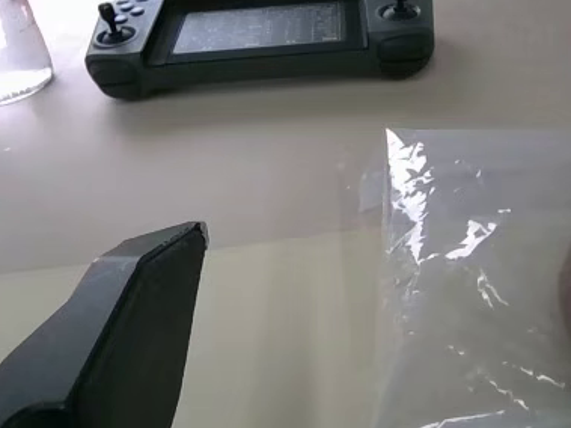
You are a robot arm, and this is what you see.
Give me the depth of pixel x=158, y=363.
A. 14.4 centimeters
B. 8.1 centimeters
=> B. 8.1 centimeters
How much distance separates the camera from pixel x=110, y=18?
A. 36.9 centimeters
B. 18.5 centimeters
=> A. 36.9 centimeters
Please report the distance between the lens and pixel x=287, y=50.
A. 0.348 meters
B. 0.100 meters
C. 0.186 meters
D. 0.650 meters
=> A. 0.348 meters
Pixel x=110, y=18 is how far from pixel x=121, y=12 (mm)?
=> 27 millimeters
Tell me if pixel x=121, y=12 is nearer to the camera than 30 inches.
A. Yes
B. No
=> A. Yes
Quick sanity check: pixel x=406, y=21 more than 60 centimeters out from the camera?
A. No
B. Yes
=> A. No
